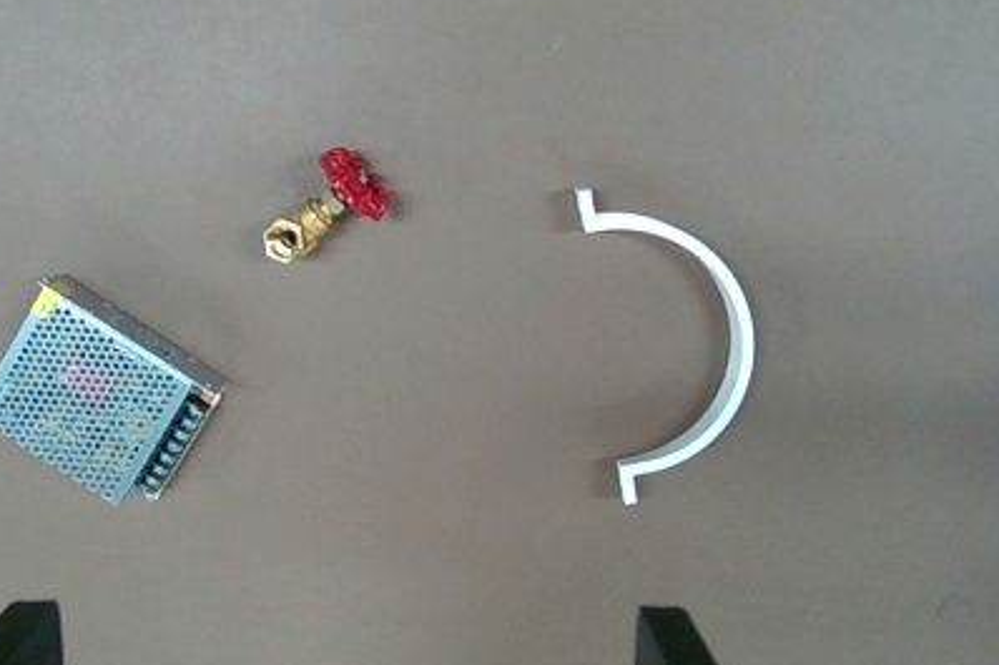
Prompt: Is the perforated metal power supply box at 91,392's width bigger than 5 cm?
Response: Yes

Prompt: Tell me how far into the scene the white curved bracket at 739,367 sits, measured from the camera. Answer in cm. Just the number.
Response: 59.1

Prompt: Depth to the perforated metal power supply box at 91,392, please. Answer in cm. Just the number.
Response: 60.7

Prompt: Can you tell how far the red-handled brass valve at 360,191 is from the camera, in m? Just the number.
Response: 0.571

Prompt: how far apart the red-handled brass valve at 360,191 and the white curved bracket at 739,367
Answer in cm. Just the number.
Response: 25.3

